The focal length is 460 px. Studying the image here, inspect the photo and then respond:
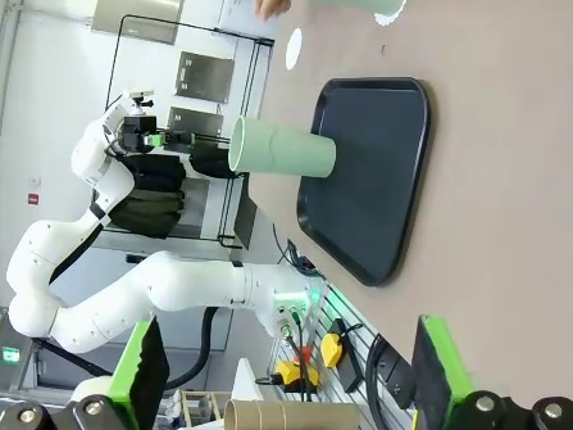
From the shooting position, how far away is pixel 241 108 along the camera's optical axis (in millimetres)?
4382

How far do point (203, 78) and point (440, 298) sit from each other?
4082 millimetres

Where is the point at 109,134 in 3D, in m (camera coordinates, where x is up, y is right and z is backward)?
(0.186, -0.410, -1.010)

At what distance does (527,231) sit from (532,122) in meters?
0.096

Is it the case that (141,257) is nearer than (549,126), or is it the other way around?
(549,126)

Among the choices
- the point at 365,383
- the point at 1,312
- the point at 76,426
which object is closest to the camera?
the point at 76,426

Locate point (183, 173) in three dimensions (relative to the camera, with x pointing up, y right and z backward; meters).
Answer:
(0.379, -0.952, -4.225)

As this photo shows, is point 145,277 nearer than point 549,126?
No

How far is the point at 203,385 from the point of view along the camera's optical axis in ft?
16.999

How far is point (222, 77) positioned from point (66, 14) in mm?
1614

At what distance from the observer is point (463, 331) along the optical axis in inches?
16.55

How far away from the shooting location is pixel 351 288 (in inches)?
25.26

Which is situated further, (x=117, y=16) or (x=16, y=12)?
(x=117, y=16)

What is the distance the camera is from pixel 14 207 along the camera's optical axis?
3.934 meters

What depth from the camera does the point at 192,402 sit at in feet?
12.278

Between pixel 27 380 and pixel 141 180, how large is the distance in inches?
99.43

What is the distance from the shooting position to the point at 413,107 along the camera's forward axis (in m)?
0.540

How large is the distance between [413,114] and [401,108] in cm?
3.2

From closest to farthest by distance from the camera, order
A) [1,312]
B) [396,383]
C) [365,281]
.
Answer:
[365,281]
[396,383]
[1,312]

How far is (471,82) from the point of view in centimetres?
44.5

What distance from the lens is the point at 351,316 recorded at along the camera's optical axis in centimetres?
92.7

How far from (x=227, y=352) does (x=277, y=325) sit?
363.2 cm

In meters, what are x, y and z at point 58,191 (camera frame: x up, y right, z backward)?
(0.211, -2.168, -4.041)
